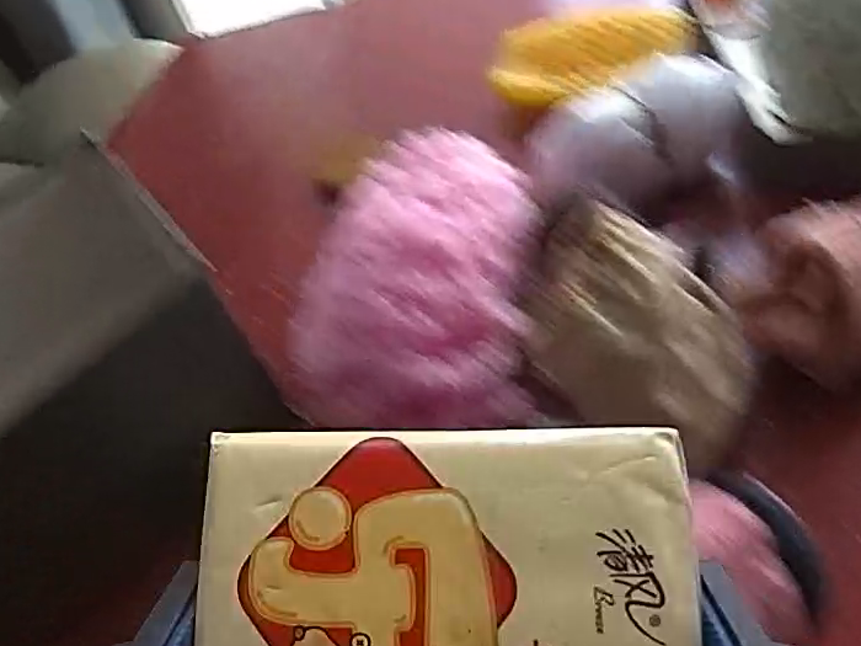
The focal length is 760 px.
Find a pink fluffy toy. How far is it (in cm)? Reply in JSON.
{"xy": [408, 321], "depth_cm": 26.5}
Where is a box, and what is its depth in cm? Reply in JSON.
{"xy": [416, 604], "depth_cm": 9.7}
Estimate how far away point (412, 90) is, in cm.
50.2
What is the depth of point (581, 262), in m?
0.24
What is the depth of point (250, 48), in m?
0.64
